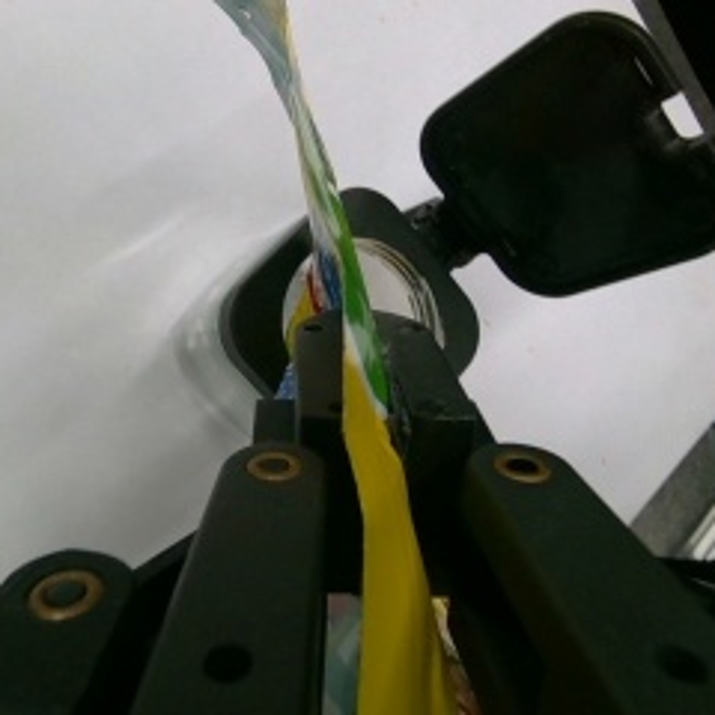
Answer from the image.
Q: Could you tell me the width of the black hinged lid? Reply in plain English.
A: Looks like 8.0 centimetres.
